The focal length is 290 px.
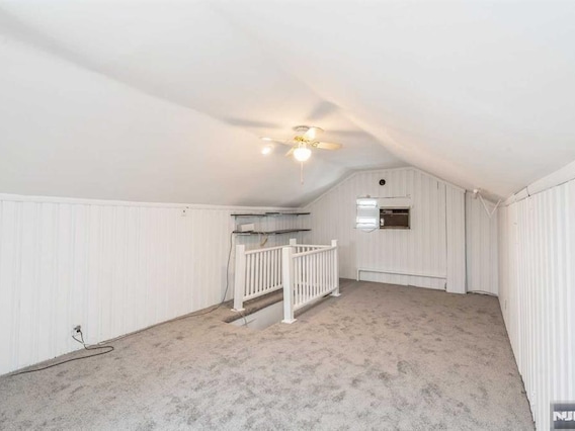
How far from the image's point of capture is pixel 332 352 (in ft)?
10.1

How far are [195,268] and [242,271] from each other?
0.73 meters

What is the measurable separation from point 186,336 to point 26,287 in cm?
164

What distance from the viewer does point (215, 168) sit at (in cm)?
392

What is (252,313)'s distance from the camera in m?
4.51

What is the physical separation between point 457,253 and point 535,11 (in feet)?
18.6

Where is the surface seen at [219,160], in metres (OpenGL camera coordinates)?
(-0.88, 0.72, -3.81)

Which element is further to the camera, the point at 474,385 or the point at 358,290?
the point at 358,290

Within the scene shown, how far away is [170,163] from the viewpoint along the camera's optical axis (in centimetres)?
339

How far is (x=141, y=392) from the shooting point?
2.38 meters

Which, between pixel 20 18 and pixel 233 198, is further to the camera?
pixel 233 198

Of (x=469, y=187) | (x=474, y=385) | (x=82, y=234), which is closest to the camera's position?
(x=474, y=385)

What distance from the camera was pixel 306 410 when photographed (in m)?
2.17

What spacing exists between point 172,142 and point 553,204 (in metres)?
3.14

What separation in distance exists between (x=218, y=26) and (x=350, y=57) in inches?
36.9

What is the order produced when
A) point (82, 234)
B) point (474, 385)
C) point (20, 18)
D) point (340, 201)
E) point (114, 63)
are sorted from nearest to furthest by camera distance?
point (20, 18) < point (114, 63) < point (474, 385) < point (82, 234) < point (340, 201)

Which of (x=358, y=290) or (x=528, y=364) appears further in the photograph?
(x=358, y=290)

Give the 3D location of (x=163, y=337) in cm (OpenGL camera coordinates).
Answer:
(-146, -144, -347)

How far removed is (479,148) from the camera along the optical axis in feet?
5.74

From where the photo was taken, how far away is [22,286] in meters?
2.78

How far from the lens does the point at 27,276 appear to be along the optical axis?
2810 mm

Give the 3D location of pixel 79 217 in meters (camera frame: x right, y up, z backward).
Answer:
(-2.24, -0.02, -3.19)

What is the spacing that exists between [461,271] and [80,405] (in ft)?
18.9
